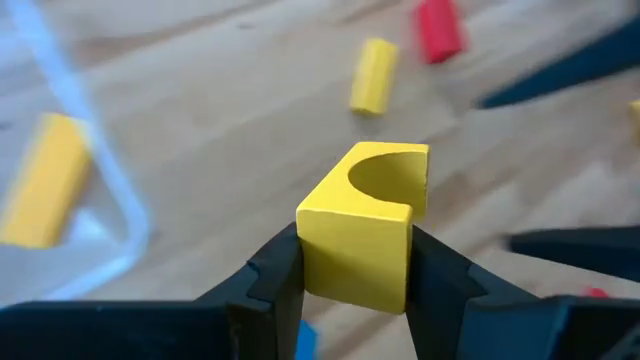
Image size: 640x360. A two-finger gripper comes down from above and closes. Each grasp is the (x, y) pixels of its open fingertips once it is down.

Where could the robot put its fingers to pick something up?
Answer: [[350, 71], [393, 87]]

